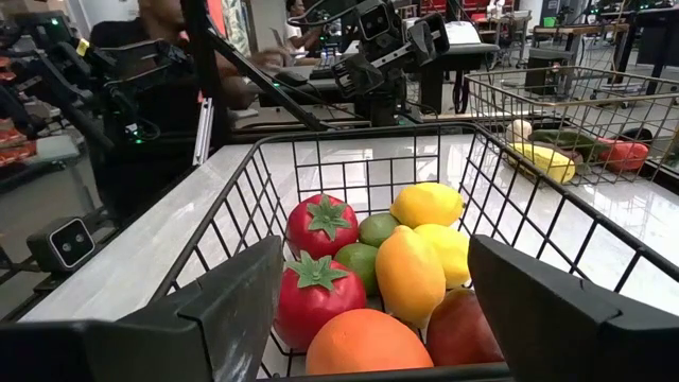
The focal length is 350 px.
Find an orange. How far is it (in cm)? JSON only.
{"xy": [364, 343], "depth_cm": 18.3}
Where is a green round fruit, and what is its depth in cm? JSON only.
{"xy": [357, 255], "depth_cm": 30.0}
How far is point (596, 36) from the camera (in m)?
3.868
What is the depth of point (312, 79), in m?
1.211
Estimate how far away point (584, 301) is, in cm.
6.4
